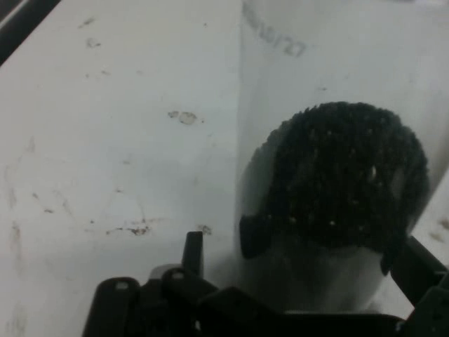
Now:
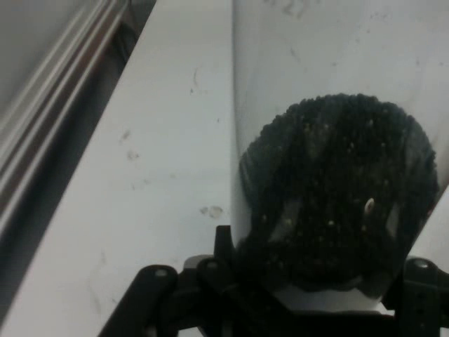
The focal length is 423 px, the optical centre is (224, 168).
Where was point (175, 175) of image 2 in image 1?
[143, 72]
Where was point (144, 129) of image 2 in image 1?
[113, 18]
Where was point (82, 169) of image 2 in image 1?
[26, 47]
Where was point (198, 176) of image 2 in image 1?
[171, 77]
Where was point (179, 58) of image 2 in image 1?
out of view
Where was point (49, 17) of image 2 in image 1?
out of view
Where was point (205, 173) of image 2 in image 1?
[181, 75]
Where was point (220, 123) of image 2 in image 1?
[207, 27]
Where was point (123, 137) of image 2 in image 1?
[84, 23]
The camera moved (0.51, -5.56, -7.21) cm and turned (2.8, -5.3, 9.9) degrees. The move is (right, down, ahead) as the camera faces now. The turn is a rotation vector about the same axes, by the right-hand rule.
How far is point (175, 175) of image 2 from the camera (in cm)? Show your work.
In image 1: (143, 72)
Lens distortion: small
Without the rotation = (143, 72) rotated by (-2.8, 5.3, -9.9) degrees = (170, 106)
Shift in y = 106 - 175 = -69 px
Pixels from centre = 106 - 168 = -62 px
Depth = (focal length × move down - pixels from centre × move ahead) / shift = (423 × (-5.56) - (-62) × (-7.21)) / (-69) = (-2351.88 - 447.02) / (-69) = -2798.9 / (-69) = 40.6 cm
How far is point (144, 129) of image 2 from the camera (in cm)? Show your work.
In image 1: (113, 18)
Lens distortion: small
Without the rotation = (113, 18) rotated by (-2.8, 5.3, -9.9) degrees = (134, 61)
Shift in y = 61 - 129 = -68 px
Pixels from centre = 61 - 168 = -107 px
Depth = (focal length × move down - pixels from centre × move ahead) / shift = (423 × (-5.56) - (-107) × (-7.21)) / (-68) = (-2351.88 - 771.47) / (-68) = -3123.35 / (-68) = 45.9 cm
